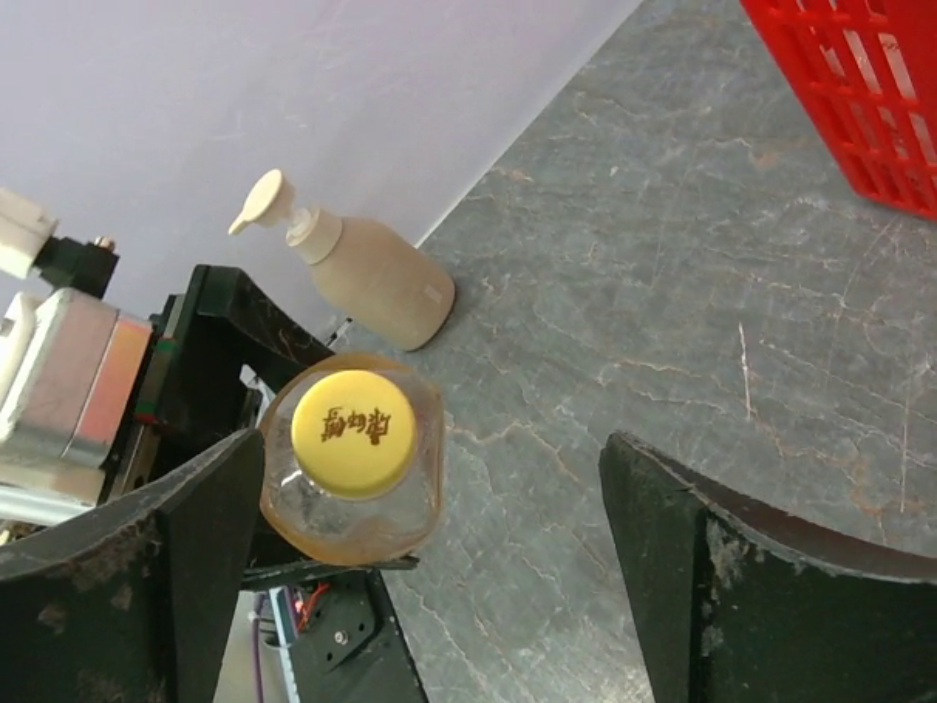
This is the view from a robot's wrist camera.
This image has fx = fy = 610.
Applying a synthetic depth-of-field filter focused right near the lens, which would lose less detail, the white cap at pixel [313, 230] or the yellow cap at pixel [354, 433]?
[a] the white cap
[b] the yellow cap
b
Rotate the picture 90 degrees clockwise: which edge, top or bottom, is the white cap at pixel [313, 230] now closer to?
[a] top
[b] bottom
a
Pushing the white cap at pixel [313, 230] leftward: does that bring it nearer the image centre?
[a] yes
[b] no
b
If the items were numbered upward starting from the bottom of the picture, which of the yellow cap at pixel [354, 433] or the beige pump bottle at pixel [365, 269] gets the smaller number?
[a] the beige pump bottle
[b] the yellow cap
b
